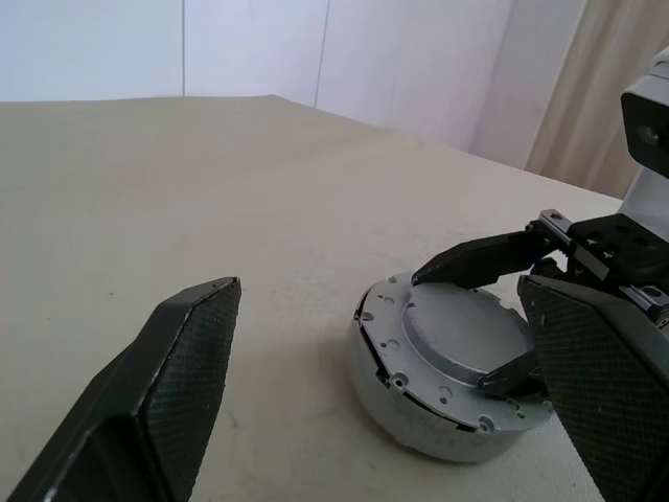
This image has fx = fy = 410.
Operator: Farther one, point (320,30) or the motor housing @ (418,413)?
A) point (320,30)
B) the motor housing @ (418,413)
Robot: A
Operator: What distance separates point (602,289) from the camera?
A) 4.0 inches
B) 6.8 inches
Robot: B
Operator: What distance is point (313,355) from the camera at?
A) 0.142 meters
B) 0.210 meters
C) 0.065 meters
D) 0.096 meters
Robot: B
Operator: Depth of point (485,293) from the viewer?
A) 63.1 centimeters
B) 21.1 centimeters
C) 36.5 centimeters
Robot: B
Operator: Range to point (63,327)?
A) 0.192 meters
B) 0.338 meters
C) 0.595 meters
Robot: A
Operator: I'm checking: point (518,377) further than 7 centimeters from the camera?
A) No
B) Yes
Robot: B
